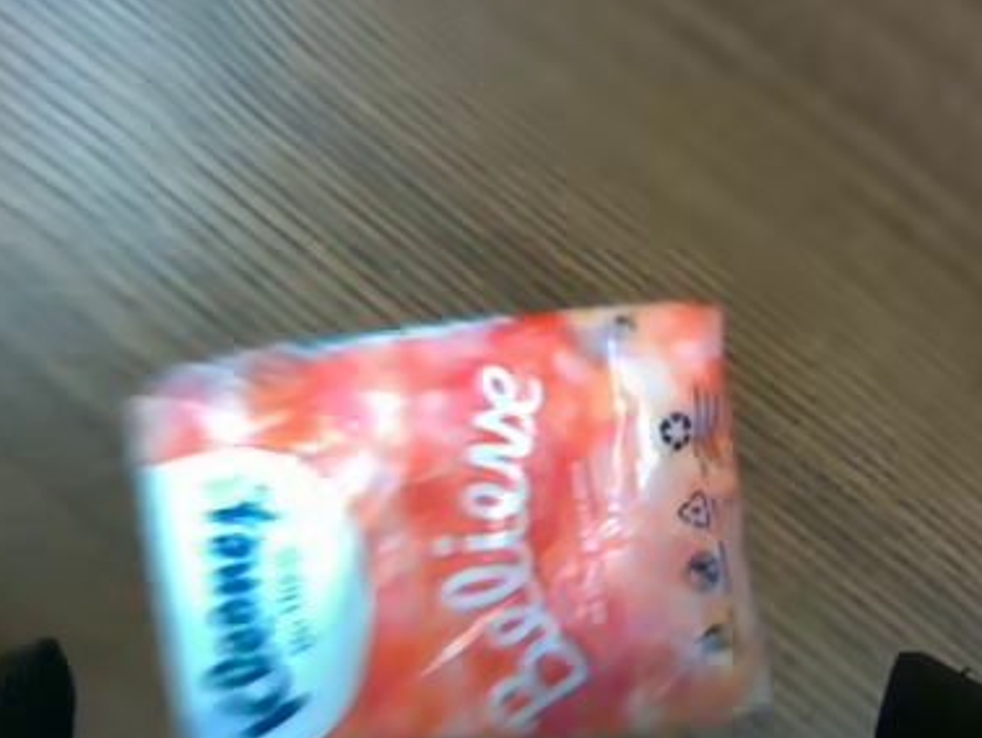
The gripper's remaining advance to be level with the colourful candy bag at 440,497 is 0.012 meters.
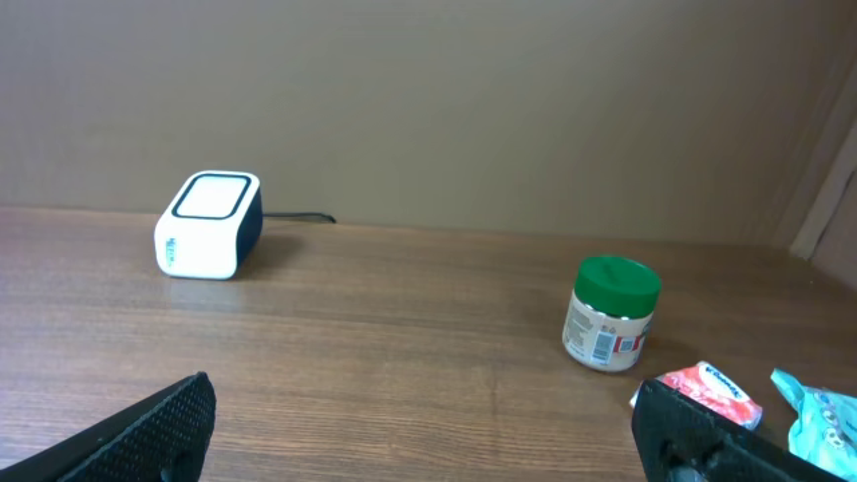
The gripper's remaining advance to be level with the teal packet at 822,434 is 0.144 meters.
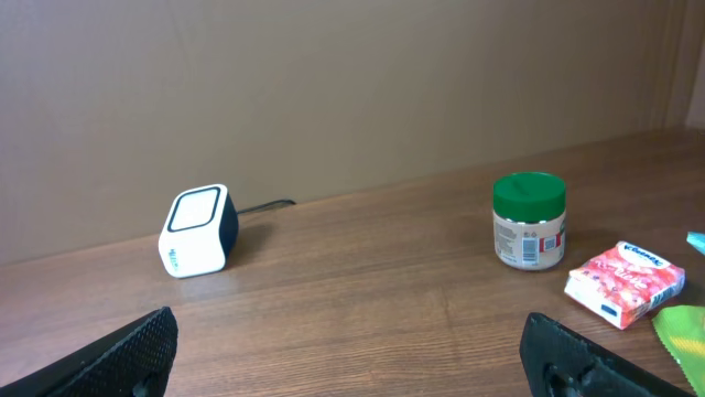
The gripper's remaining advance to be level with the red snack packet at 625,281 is 0.166 meters.
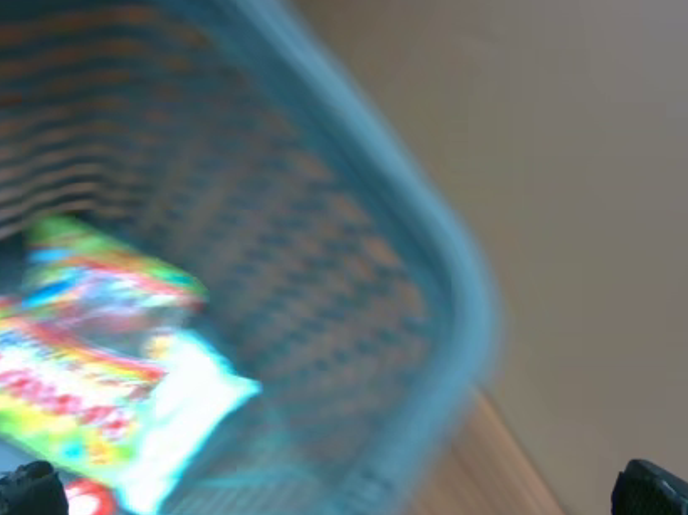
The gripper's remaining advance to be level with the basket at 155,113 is 0.317 meters.
